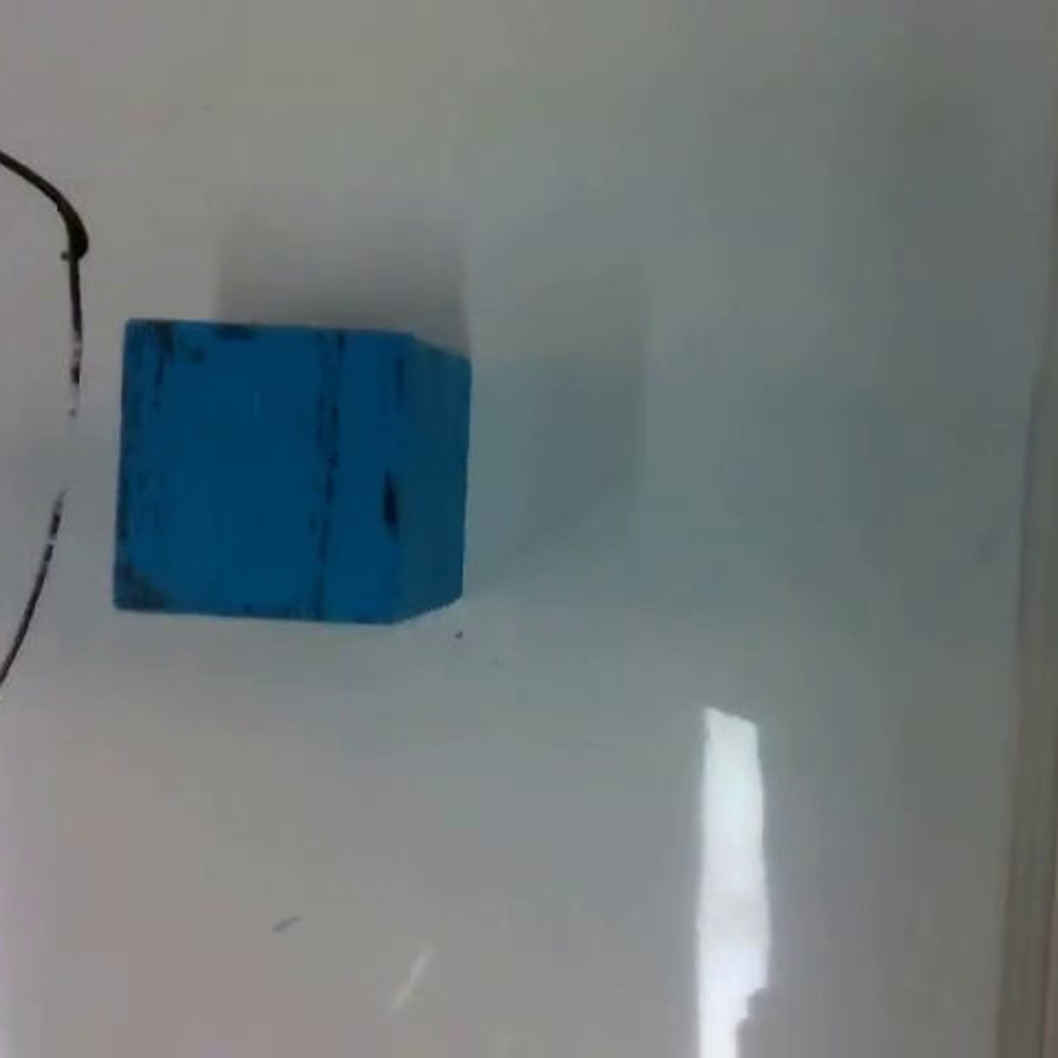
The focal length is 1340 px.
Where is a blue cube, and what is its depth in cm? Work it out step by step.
Location: (289, 468)
Opposite edges: (117, 464), (465, 481)
Apparent size = √((465 - 117)² + (481 - 464)²) = 348 px
True size ≈ 6.5 cm
Depth = focal length × true size / apparent size = 1340 × 6.5 / 348 = 25.0 cm
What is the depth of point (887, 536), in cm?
27.4
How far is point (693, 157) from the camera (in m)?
0.276
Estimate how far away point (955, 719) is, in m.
0.274
